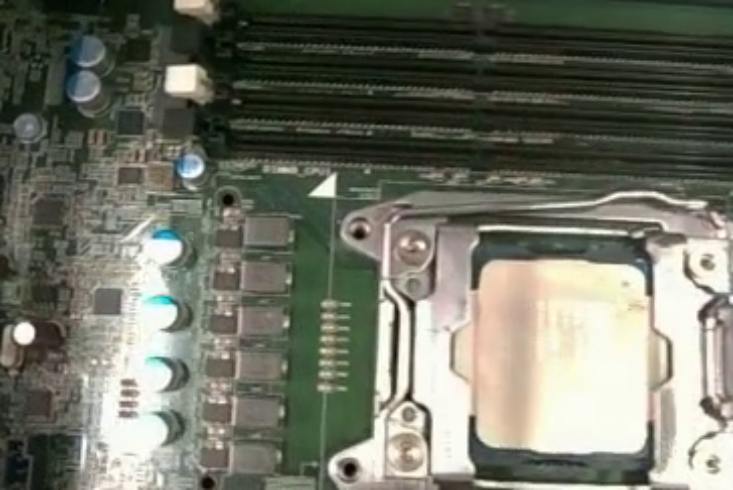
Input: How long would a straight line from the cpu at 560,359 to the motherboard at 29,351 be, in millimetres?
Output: About 125 mm apart.
